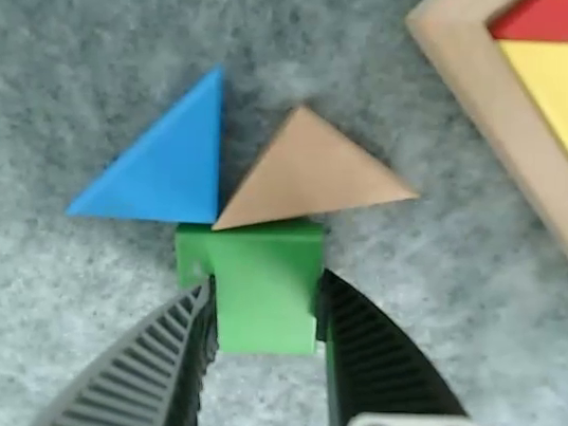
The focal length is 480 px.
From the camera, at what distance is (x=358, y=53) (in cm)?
9.8

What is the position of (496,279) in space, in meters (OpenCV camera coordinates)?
(0.054, 0.017, 0.123)

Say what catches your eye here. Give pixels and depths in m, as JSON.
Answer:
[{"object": "tan triangle", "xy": [305, 171], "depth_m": 0.097}, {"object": "light blue triangle", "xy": [169, 163], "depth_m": 0.094}, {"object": "green square", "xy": [258, 274], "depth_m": 0.109}]

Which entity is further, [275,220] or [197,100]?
[275,220]

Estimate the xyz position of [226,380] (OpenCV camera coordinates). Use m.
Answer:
(-0.016, 0.045, 0.128)

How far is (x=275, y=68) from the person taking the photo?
0.10 m

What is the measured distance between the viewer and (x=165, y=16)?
0.303 feet

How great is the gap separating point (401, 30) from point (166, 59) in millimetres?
47

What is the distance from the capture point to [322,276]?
11.2cm

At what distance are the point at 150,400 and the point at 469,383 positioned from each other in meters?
0.10

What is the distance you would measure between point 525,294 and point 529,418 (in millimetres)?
47

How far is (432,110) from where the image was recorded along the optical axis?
10.4 cm

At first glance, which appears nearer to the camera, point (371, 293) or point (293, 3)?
point (293, 3)

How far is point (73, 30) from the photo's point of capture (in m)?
0.09

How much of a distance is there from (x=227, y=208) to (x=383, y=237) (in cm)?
4.0

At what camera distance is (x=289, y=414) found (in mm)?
136

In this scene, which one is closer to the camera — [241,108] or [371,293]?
[241,108]

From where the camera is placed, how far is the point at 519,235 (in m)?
0.12
